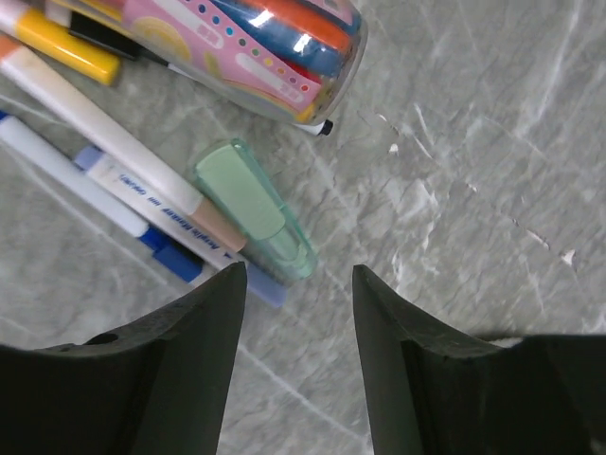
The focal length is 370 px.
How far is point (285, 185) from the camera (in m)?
0.186
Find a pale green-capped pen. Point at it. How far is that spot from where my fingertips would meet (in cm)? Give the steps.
Where the fingertips would meet: at (296, 271), depth ≈ 14.9 cm
Pale green-capped pen: at (251, 203), depth ≈ 17.1 cm
Forward = object depth - fingertip depth = 17.1 - 14.9 = 2.2 cm
Right of the fingertips ≈ -2.2 cm
Down from the fingertips ≈ -2.9 cm
Total distance = √(forward² + right² + down²) = √(2.2² + (-2.2)² + (-2.9)²) = 4.3 cm
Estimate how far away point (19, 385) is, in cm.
4.0
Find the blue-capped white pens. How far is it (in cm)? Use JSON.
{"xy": [143, 213], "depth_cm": 16.8}
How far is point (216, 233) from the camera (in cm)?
18.2
